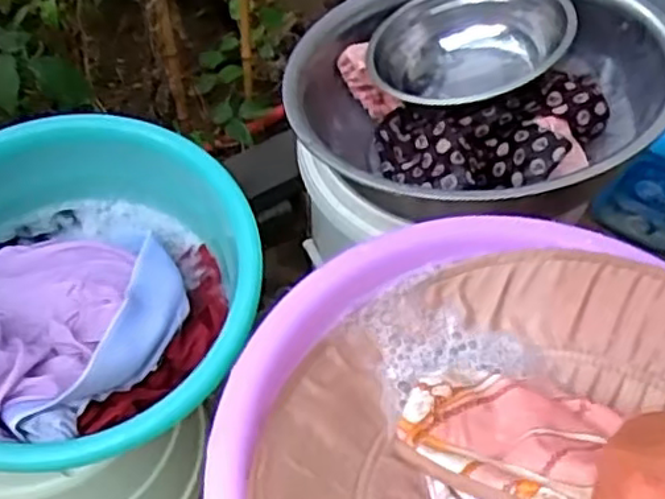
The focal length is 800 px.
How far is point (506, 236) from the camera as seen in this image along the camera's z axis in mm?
527

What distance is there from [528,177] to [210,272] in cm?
31.6

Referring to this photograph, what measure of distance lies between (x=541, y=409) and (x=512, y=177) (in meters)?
0.31

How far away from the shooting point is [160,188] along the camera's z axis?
803mm

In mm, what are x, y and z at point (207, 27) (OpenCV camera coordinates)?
(-211, -376, 1341)

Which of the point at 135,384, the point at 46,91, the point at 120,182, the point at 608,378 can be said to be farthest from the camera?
the point at 46,91

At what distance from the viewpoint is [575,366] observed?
50.4 cm

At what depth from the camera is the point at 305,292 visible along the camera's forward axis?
1.601 feet

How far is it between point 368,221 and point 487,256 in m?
0.25

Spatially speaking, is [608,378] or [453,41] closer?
[608,378]

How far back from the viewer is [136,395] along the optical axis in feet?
2.16

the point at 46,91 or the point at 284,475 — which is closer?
the point at 284,475

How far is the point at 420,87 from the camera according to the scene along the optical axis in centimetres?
87.4

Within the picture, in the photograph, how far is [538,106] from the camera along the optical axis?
75.8cm

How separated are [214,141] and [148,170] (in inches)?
15.41

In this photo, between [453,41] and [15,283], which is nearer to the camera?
[15,283]

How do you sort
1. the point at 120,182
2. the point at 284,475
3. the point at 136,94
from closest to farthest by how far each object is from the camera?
the point at 284,475
the point at 120,182
the point at 136,94

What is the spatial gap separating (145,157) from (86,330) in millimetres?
194

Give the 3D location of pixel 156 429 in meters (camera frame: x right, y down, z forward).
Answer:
(-0.136, 0.139, 0.612)

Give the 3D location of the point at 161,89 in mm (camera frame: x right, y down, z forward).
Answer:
(-236, -222, 1094)

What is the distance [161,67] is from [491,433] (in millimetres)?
773

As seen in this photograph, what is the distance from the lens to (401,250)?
507mm

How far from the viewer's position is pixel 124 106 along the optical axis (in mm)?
1201
